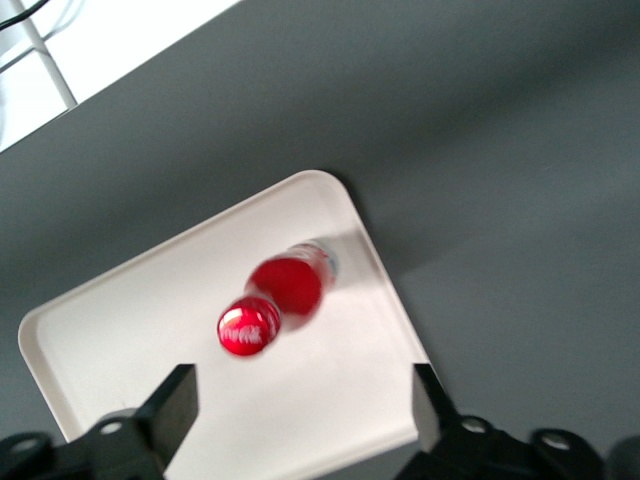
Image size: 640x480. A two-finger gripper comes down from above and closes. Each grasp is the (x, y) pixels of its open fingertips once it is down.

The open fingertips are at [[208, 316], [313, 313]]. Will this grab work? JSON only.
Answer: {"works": true}

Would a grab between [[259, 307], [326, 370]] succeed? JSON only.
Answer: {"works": false, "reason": "finger_hits_object"}

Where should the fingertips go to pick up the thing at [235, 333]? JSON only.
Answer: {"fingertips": [[227, 282], [292, 347]]}

